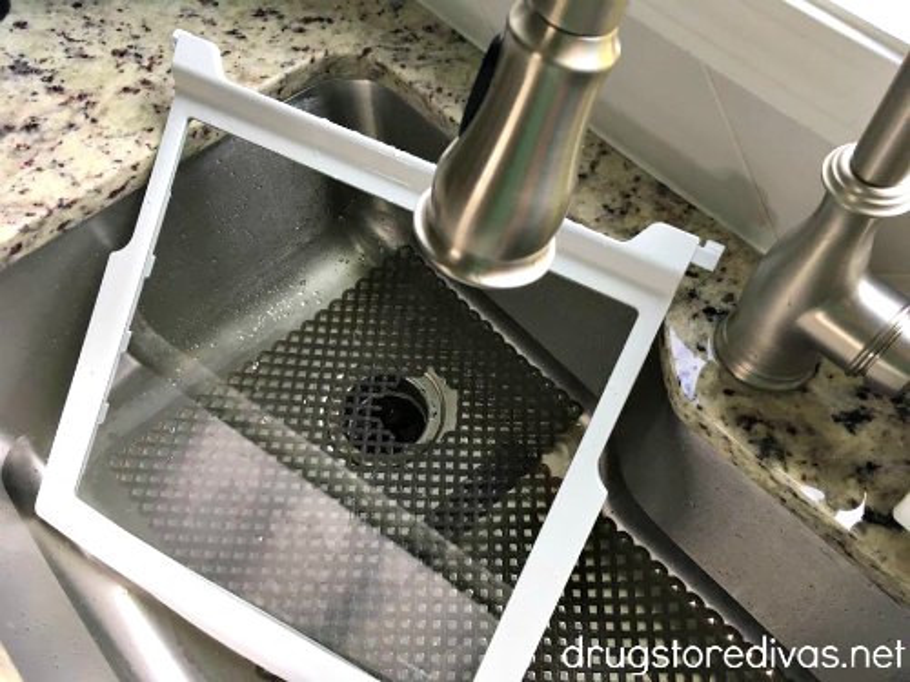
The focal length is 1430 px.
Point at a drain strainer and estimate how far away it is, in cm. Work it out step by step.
Location: (397, 415)
Edges: (343, 430), (457, 399)
Size in the image = √((457 − 343)² + (430 − 399)²) = 118 px
Real size ≈ 11.0 cm
Depth = focal length × real size ÷ size in the image = 1430 × 11.0 ÷ 118 = 133.3 cm
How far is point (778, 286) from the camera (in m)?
1.096
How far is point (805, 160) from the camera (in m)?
1.188
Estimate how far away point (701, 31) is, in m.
1.164
